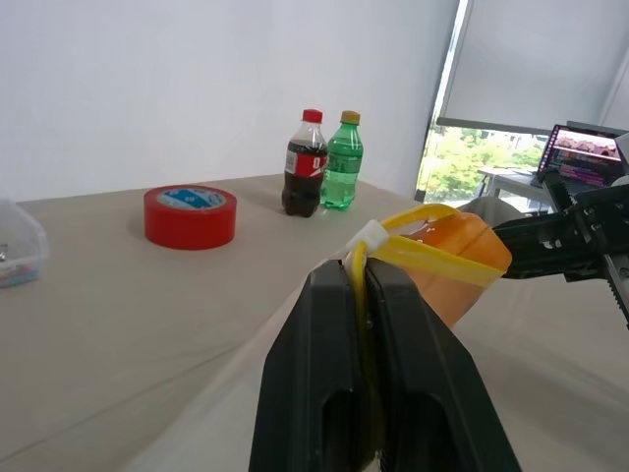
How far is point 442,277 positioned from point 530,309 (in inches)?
14.05

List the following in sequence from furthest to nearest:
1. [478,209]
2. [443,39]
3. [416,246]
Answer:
[443,39] → [478,209] → [416,246]

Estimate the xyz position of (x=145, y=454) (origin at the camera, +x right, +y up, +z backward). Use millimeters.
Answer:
(-90, -115, -204)

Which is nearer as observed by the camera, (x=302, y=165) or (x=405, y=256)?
(x=405, y=256)

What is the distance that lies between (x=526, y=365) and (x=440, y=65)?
4.056 ft

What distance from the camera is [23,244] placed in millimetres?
348

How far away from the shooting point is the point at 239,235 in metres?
0.501

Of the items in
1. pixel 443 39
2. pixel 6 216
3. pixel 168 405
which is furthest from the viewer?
pixel 443 39

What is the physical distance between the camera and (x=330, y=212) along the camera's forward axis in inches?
24.78

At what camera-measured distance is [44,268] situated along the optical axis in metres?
0.364

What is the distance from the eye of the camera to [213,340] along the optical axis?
0.989ft

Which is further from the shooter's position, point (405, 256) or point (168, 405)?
point (168, 405)

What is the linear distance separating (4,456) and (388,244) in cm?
22.6

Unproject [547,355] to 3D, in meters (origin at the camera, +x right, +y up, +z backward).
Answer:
(0.206, -0.103, -0.338)

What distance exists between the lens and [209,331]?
31.0cm

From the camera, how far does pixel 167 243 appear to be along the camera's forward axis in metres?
0.443

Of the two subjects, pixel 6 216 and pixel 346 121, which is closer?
pixel 6 216

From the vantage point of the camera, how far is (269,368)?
6.6 cm

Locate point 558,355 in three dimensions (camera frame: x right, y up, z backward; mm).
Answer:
(217, -104, -340)

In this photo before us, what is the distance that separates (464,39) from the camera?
1307 millimetres

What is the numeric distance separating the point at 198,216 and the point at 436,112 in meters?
1.193

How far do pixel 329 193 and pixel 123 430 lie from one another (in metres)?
0.472

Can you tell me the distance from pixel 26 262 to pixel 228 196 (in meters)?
0.231
